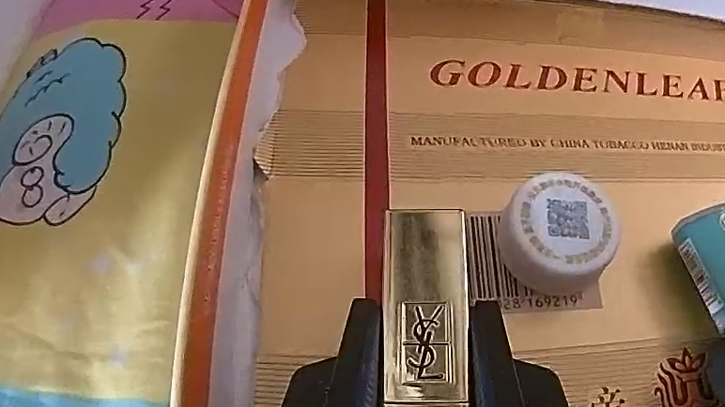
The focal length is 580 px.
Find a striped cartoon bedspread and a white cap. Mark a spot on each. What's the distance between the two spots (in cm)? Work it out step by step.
Striped cartoon bedspread: pixel (41, 352), depth ≈ 11.5 cm
White cap: pixel (558, 233), depth ≈ 13.4 cm
Gap in the image plane ≈ 13.0 cm
Depth gap = 13.4 − 11.5 = 1.9 cm
Total distance = √(gap in the image plane² + depth gap²) = √(13.0² + 1.9²) = 13.1 cm
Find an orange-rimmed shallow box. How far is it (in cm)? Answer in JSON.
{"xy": [411, 60], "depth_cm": 18.4}
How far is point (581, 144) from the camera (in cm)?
17.0
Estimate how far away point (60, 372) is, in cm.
11.3
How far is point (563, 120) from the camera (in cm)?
17.6
